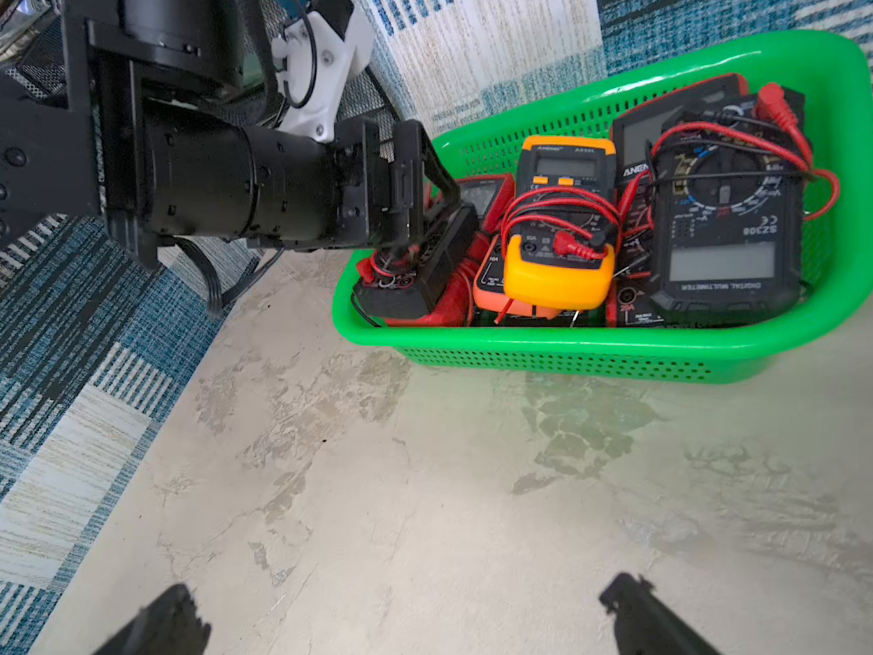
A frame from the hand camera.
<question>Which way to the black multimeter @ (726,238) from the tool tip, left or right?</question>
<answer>Right.</answer>
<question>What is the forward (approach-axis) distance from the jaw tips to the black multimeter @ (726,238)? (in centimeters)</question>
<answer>17.5 cm.</answer>
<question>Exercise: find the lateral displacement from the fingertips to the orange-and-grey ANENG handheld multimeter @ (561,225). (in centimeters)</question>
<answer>Right 9.8 cm.</answer>
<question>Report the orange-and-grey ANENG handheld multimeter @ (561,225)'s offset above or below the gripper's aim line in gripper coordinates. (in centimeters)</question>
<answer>Up 4.1 cm.</answer>
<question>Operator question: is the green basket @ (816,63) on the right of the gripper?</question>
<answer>Yes.</answer>
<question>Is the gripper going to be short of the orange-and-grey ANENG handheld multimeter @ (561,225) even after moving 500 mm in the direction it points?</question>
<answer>No.</answer>
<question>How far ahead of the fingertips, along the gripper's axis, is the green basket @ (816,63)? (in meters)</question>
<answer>0.284 m.</answer>
